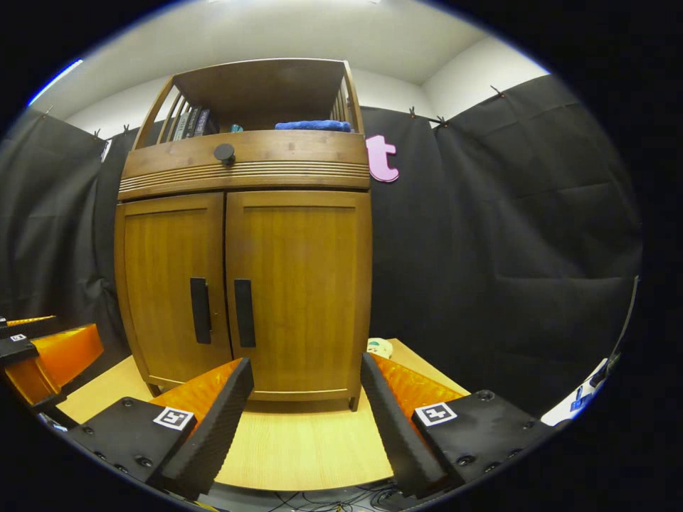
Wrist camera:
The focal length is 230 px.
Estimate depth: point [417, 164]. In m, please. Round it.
1.18
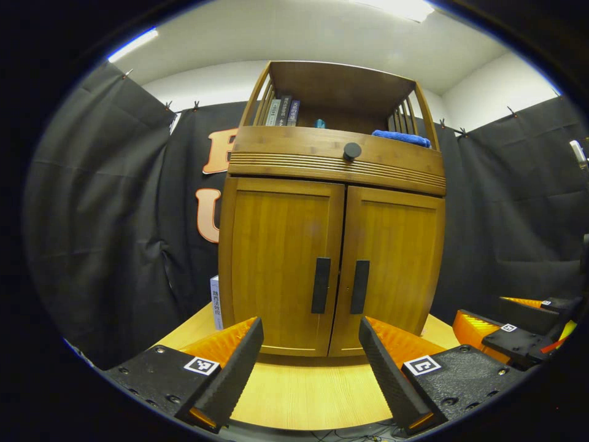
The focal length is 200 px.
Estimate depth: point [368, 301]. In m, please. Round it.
0.41
